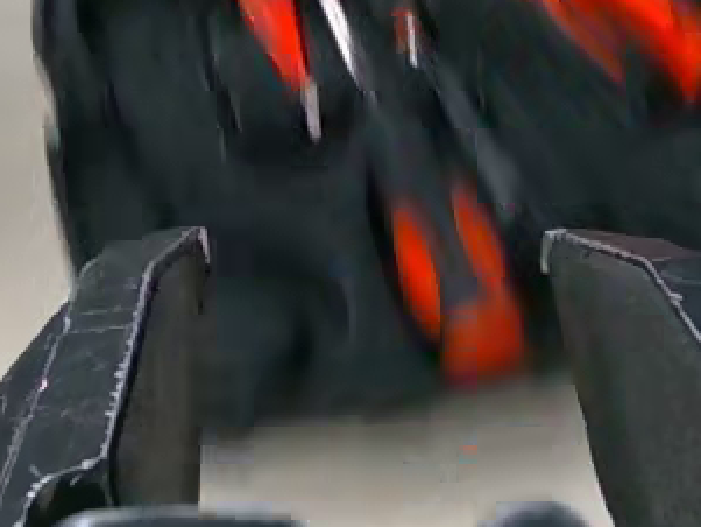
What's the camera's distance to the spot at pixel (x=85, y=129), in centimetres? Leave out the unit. 25.7
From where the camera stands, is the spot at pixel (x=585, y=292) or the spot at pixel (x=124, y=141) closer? spot at pixel (x=585, y=292)
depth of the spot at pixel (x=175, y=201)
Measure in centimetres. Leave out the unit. 24.8
